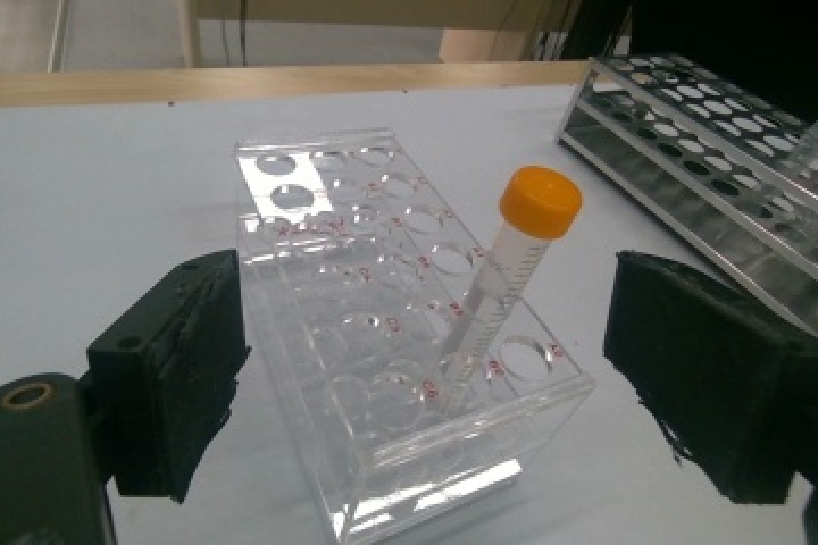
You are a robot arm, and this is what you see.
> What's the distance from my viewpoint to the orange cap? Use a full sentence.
Along the camera's viewing axis, the orange cap is 132 mm out.
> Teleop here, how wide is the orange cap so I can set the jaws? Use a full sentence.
The orange cap is roughly 20 mm across.
